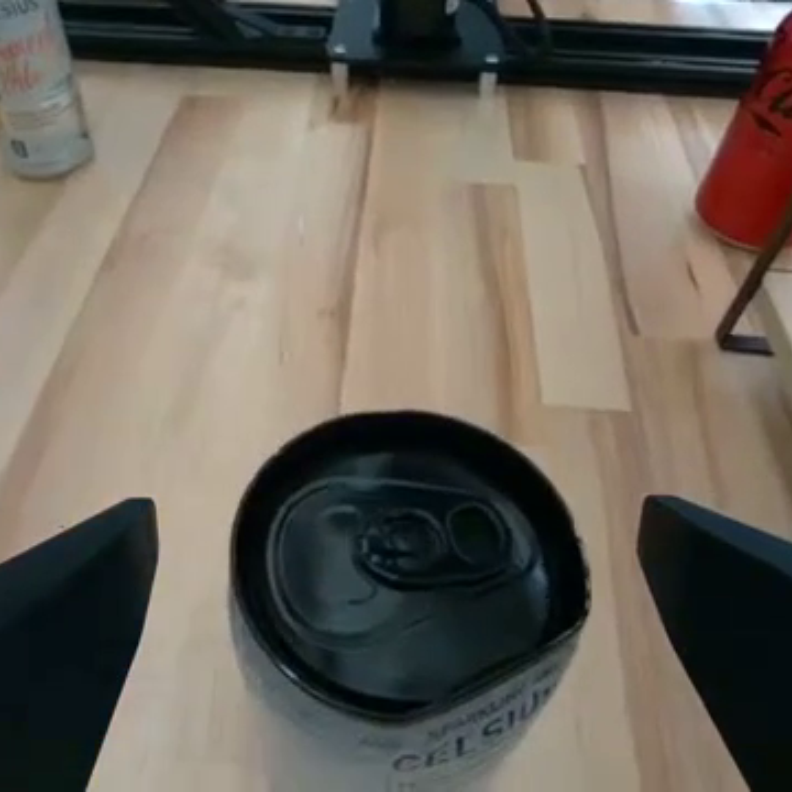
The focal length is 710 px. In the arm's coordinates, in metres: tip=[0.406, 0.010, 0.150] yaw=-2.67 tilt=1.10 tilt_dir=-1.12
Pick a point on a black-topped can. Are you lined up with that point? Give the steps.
Black-topped can: at (408, 577)
Going straight down, the gripper lands at: (409, 535)
Gap right in the picture ≈ -0.001 m
Gap up in the picture ≈ -0.008 m
Picture right, in the arm's axes = (cos(yaw), sin(yaw)) = (cos(-2.67), sin(-2.67)) = (-0.891, -0.454)
Picture up, in the arm's axes = (-sin(yaw), cos(yaw)) = (0.454, -0.891)
Move = gap right · picture right + gap up · picture up = -0.001 · (-0.891, -0.454) + (-0.008) · (0.454, -0.891) = (-0.003, 0.008) m
New position = tip + move = (0.406, 0.010) + (-0.003, 0.008) = (0.403, 0.018) m
Length of the move = √((-0.003)² + 0.008²) = 0.009 m
Lined up (within 0.02 m)? 0.009 < 0.02, so yes
